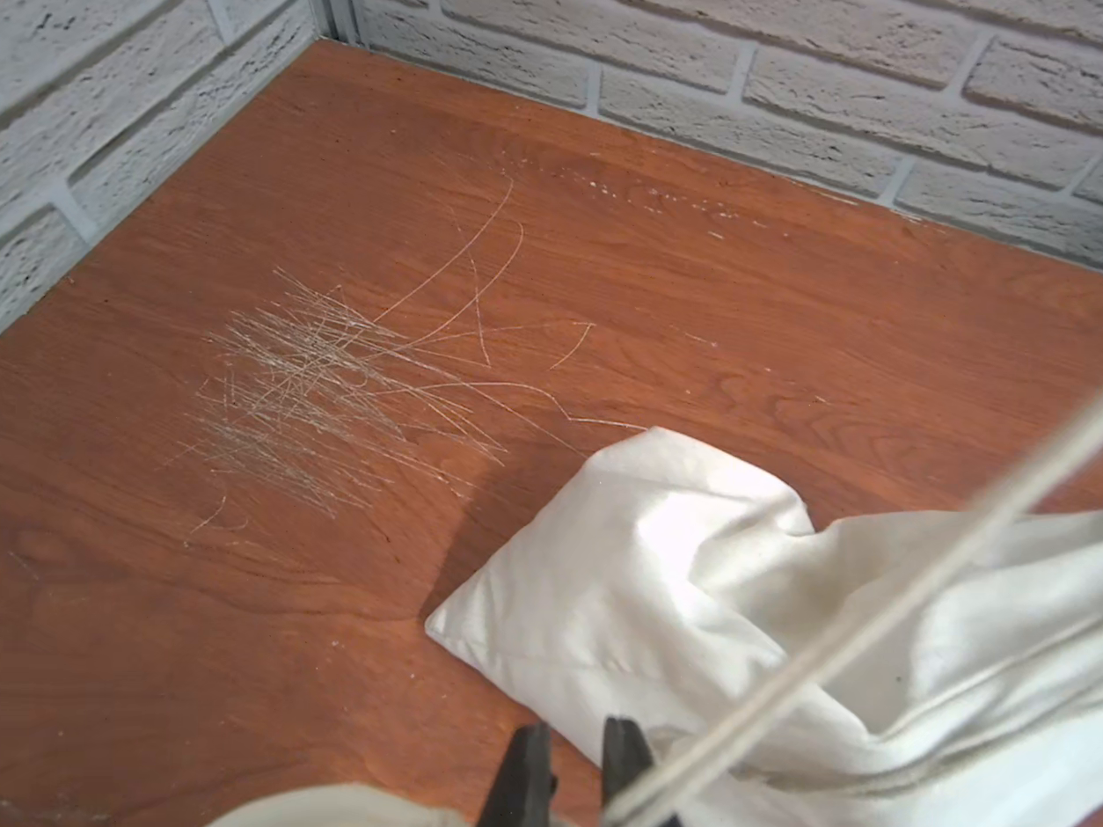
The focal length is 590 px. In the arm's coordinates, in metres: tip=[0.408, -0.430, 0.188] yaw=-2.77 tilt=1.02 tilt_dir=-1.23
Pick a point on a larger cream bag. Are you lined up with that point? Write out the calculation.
Larger cream bag: at (671, 577)
Where the gripper would land if it went straight down: (559, 778)
Gap right in the image ~ 0.037 m
Gap up in the image ~ 0.055 m
Image right, in the arm's axes = (cos(yaw), sin(yaw)) = (cos(-2.77), sin(-2.77)) = (-0.932, -0.363)
Image up, in the arm's axes = (-sin(yaw), cos(yaw)) = (0.363, -0.932)
Move = gap right * image right + gap up * image up = 0.037 * (-0.932, -0.363) + 0.055 * (0.363, -0.932) = (-0.015, -0.065) m
New position = tip + move = (0.408, -0.430) + (-0.015, -0.065) = (0.393, -0.495) m
Distance to move = sqrt((-0.015)**2 + (-0.065)**2) = 0.067 m
Lined up (within 0.02 m)? 0.067 >= 0.02, so no
